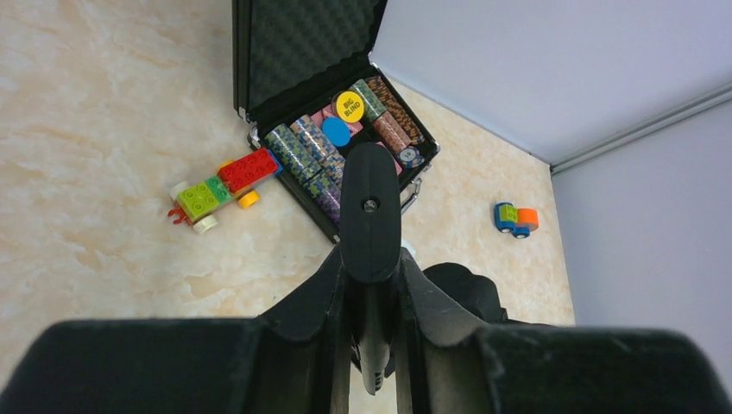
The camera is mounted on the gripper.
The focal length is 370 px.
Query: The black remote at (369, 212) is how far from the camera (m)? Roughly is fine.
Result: 0.09
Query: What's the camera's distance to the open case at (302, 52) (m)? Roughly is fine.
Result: 0.50
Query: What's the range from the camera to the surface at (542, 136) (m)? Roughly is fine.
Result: 0.93
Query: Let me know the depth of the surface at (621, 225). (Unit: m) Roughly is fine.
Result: 0.86
